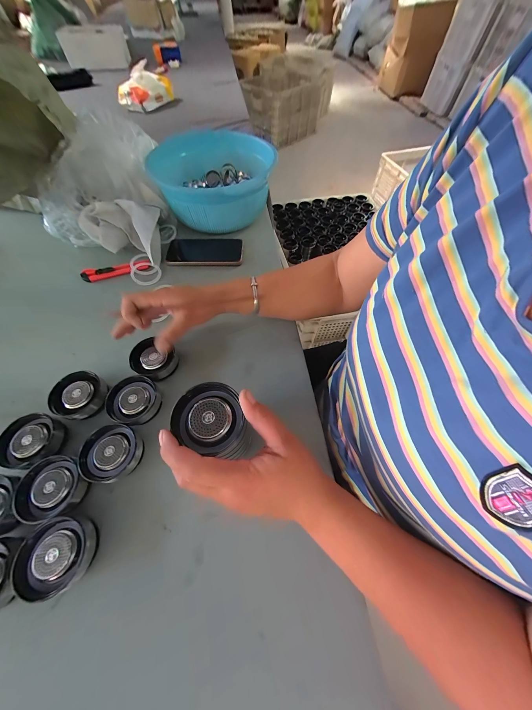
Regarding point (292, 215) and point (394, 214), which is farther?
point (292, 215)

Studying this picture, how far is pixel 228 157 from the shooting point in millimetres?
618

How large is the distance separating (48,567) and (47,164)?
66.7cm

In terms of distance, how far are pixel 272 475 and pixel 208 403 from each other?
87 millimetres

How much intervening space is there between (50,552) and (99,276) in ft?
1.49

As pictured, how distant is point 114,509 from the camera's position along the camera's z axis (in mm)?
287

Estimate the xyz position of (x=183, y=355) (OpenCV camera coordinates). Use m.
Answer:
(-0.136, 0.002, 0.378)

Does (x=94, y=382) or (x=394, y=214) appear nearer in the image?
(x=394, y=214)

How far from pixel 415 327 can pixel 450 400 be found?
68 millimetres

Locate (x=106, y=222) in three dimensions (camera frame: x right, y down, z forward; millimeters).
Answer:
(-342, -284, 493)

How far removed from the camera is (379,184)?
1.51 metres

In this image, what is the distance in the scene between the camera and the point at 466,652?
0.18m

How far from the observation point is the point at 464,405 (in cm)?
16.9

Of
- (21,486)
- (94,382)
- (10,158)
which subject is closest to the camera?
(21,486)

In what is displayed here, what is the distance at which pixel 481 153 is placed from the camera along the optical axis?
0.18 meters

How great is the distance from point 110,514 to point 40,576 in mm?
69

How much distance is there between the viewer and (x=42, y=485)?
0.27m

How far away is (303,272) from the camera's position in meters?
0.38

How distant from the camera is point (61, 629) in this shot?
237 millimetres

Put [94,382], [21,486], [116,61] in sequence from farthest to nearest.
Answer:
[116,61] > [94,382] > [21,486]

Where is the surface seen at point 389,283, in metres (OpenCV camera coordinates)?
(0.123, -0.072, 0.229)

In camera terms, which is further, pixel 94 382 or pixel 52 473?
pixel 94 382

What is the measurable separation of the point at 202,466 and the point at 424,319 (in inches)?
9.06
